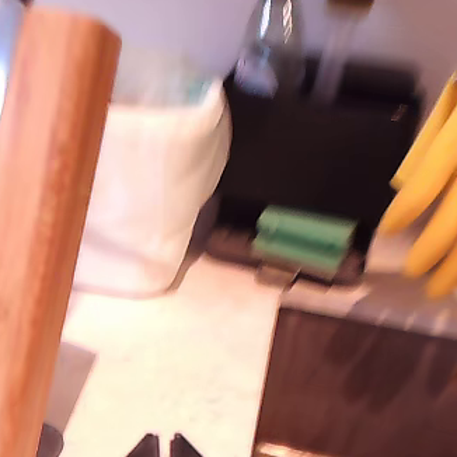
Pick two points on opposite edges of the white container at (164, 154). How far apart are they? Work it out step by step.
Real size ≈ 17.7 cm
Edge pixels: (134, 295), (173, 106)
Size in pixels = √((173 − 134)² + (295 − 106)²) = 193 px
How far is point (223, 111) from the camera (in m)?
0.549
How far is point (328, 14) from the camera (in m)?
0.609
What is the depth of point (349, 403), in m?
0.697
